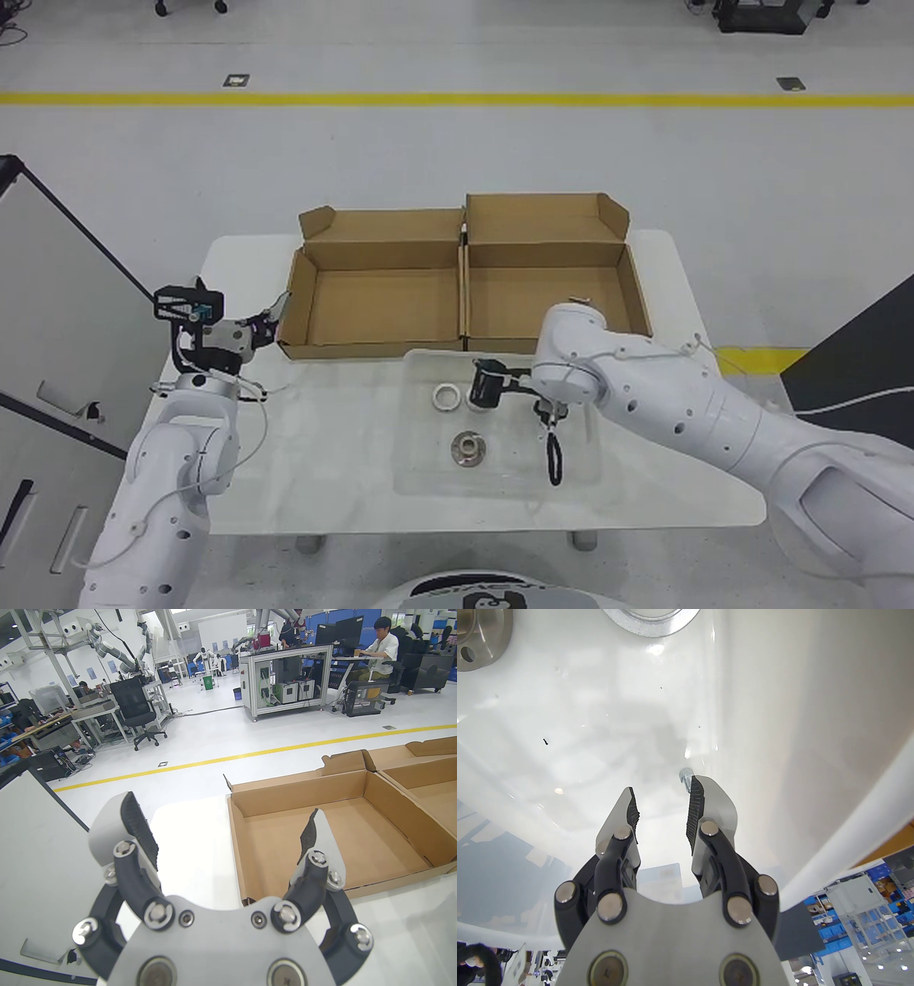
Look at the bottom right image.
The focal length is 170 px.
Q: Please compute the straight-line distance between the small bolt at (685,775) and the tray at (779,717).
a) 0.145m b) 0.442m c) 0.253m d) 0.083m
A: d
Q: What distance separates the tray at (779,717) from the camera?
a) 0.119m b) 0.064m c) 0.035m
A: a
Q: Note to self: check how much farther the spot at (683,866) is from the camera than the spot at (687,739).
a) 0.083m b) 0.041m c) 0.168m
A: c
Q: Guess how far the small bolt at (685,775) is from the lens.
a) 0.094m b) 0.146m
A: b
